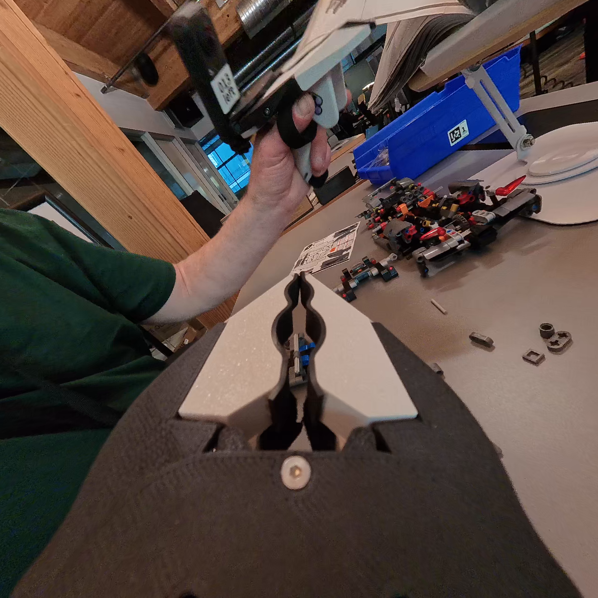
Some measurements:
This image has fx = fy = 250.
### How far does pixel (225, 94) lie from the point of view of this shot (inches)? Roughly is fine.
11

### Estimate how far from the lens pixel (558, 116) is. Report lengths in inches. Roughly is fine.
16

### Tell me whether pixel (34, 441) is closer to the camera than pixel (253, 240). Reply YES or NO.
YES

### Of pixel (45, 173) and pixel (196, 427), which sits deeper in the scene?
pixel (45, 173)

